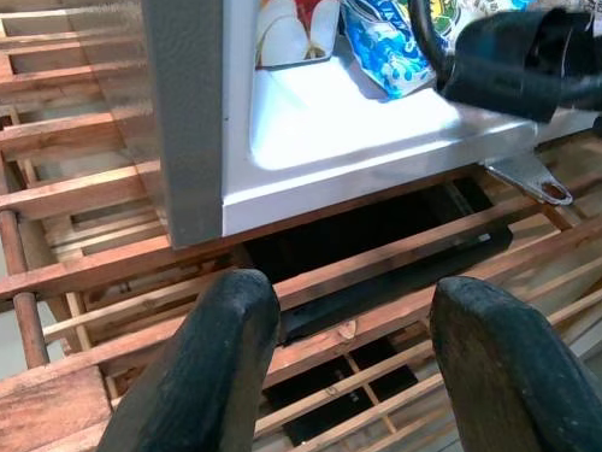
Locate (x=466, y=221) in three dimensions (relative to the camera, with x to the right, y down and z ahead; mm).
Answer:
(91, -3, 263)

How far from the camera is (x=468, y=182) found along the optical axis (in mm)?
305

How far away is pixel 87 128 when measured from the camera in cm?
26.3

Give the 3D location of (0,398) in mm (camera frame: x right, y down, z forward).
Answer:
(-105, 60, 170)

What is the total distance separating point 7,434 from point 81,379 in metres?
0.028

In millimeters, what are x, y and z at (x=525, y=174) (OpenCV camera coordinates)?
(134, -31, 285)

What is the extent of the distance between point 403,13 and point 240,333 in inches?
9.34

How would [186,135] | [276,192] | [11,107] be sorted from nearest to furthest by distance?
[186,135], [276,192], [11,107]

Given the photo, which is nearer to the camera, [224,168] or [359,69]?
[224,168]

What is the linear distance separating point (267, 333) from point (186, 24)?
9.3 cm

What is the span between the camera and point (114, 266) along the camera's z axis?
0.684 ft

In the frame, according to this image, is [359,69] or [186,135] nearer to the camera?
[186,135]

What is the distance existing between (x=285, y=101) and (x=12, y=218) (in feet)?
0.442

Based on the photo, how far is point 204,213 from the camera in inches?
7.93

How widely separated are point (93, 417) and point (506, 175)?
24.4cm

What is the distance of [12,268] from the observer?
0.667 feet

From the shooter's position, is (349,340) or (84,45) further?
(84,45)

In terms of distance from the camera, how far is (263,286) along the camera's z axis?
92mm

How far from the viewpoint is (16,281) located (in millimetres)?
194

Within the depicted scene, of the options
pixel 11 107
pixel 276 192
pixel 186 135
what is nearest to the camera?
pixel 186 135

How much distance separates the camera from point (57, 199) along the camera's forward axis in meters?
0.230

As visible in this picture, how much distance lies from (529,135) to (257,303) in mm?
253

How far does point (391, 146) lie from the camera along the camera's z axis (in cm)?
23.6
